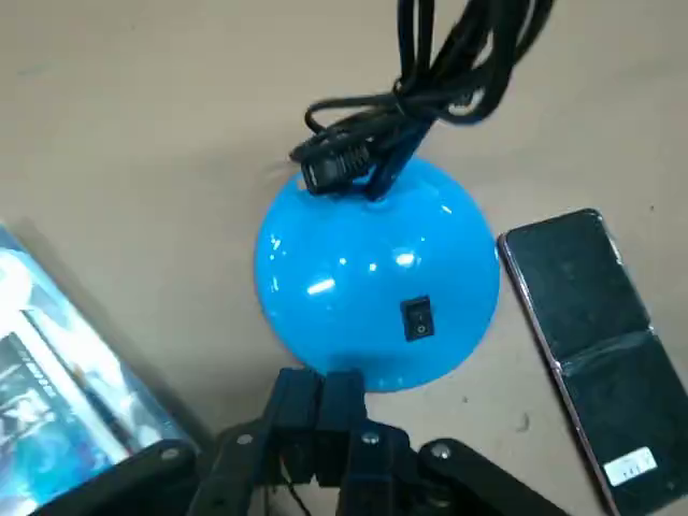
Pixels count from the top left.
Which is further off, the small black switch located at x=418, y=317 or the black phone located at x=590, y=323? black phone
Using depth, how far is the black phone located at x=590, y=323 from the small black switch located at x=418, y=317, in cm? 11.7
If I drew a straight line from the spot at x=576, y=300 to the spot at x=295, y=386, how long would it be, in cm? 19.9
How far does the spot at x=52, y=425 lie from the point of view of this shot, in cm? 18.2
